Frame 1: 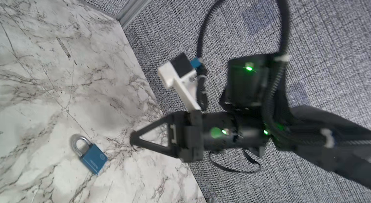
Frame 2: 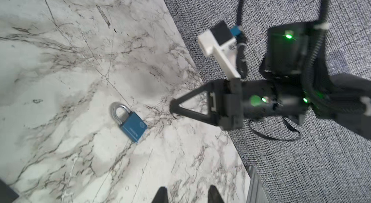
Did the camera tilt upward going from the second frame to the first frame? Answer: yes
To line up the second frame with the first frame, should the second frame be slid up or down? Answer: down
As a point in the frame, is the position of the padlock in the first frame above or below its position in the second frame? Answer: below
